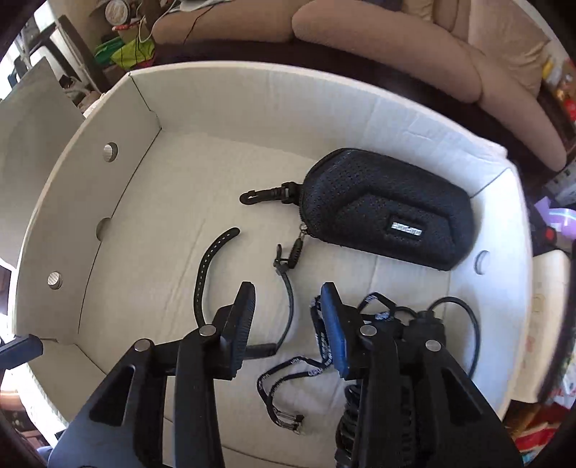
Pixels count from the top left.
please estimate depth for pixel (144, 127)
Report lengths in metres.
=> roughly 0.202 m
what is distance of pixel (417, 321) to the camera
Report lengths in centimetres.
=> roughly 13.2 cm
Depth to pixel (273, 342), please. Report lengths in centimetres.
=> roughly 16.5 cm
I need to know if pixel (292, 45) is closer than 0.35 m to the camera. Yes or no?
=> no
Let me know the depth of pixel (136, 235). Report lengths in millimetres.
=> roughly 192 mm
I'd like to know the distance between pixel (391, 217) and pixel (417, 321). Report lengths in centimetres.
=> roughly 8.0 cm
